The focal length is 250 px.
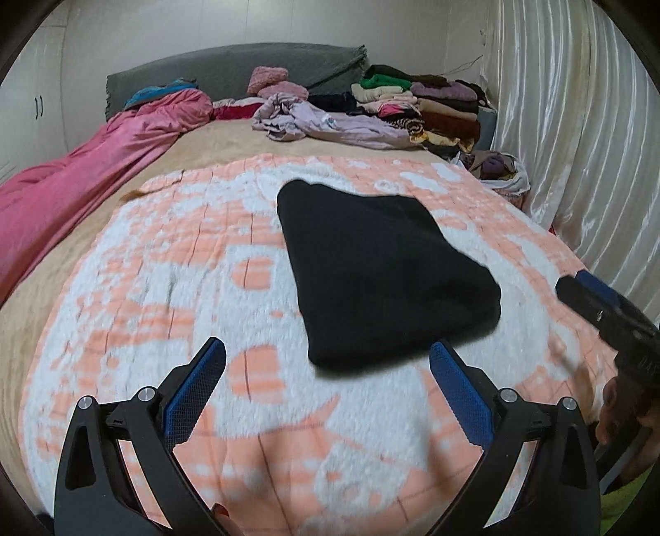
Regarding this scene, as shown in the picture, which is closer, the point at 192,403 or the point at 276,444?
the point at 192,403

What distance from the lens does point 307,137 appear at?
856 mm

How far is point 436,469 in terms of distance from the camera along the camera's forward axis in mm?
130

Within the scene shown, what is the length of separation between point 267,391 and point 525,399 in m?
0.242

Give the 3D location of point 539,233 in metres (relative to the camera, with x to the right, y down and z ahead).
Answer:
(0.487, -0.086, 0.429)

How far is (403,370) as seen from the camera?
0.635 feet

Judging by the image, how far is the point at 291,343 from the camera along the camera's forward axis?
0.700ft

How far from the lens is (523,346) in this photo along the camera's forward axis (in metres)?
0.211

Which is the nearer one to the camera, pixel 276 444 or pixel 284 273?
pixel 276 444

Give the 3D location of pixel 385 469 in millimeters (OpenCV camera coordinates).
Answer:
(40, 139, 134)

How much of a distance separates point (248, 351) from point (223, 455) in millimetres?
93

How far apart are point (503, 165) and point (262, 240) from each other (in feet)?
5.324

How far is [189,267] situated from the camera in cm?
27.4

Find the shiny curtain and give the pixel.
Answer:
(577, 136)

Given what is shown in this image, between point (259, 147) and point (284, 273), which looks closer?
point (284, 273)

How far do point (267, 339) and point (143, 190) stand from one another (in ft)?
1.620

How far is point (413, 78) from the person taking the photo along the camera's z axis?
1392mm

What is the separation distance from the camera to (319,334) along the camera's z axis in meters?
0.180
